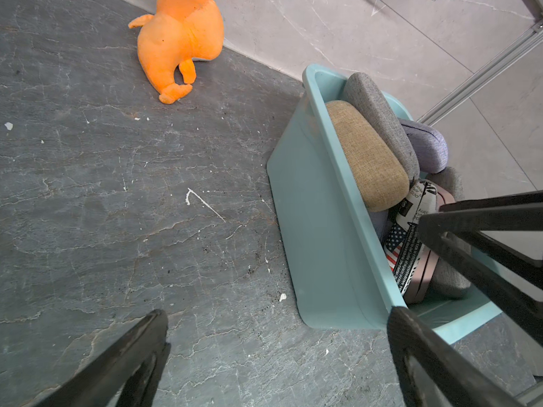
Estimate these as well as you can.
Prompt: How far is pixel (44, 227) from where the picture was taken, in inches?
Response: around 9.9 inches

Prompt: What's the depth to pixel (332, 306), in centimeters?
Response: around 26.5 centimeters

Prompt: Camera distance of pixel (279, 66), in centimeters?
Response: around 62.9 centimeters

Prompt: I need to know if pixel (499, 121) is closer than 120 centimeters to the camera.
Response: yes

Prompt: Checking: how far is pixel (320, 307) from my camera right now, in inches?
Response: around 11.2 inches

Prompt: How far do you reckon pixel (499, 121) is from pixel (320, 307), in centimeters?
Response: around 80.0 centimeters

